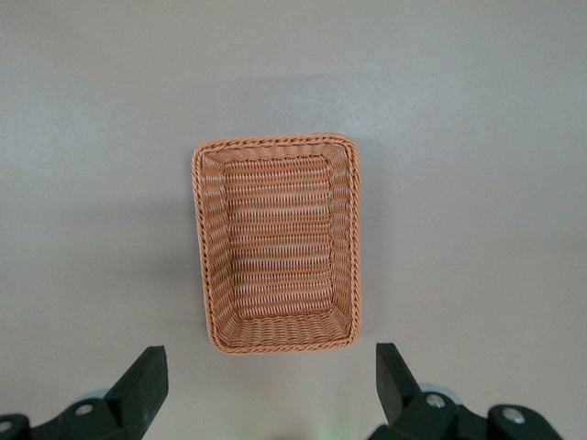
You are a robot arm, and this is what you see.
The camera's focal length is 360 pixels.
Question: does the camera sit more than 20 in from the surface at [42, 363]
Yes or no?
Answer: yes

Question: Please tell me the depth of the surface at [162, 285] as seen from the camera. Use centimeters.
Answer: about 60.9 cm

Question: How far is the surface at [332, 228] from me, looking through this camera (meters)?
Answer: about 0.588 m

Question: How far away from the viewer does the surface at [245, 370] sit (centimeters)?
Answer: about 64.0 cm

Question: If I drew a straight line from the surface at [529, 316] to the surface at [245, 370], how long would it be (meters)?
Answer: about 0.517 m

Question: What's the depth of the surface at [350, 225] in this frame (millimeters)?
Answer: about 536 mm

